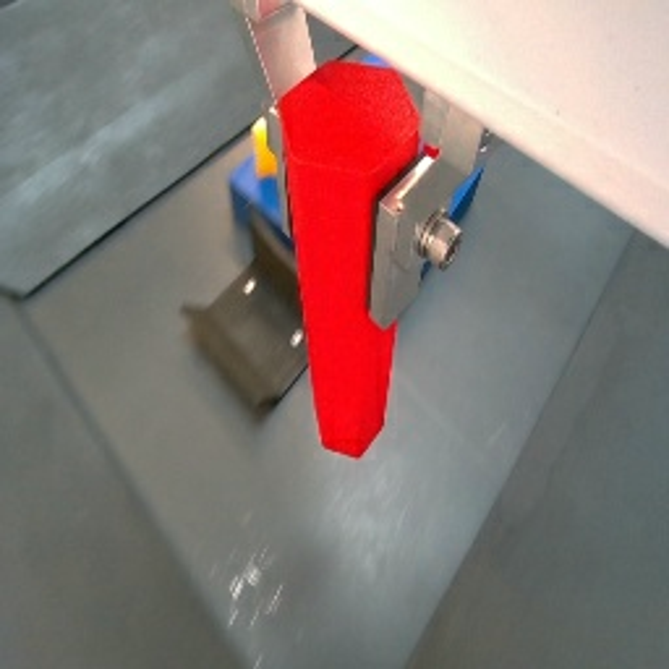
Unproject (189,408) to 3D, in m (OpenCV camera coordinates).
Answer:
(-0.140, 0.057, 0.416)

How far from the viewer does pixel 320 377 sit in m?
0.18

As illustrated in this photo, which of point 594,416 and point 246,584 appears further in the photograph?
point 594,416

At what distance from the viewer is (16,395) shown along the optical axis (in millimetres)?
369

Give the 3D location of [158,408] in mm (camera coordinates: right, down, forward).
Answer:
(-172, 57, 414)

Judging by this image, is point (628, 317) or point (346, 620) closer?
point (346, 620)

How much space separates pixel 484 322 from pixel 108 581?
1.363 ft

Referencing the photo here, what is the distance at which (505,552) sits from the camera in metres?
0.34

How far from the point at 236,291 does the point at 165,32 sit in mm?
283

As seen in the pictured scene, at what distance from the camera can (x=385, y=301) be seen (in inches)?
4.97

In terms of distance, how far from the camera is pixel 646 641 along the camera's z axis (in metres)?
0.25

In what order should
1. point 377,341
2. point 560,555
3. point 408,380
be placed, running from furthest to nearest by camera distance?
1. point 408,380
2. point 560,555
3. point 377,341

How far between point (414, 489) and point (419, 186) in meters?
0.33

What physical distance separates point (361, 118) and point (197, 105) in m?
0.51

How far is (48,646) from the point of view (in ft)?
0.85

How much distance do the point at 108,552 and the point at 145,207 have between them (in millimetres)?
330

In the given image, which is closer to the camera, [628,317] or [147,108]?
[628,317]

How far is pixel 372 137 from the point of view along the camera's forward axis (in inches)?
4.41

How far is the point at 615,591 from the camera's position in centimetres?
27.6

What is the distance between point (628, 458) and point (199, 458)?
37.8 centimetres

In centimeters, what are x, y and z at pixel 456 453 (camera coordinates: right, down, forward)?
(12.9, 9.0, 40.8)

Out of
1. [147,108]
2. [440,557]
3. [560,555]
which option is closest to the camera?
[560,555]

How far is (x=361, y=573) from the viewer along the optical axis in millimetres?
360
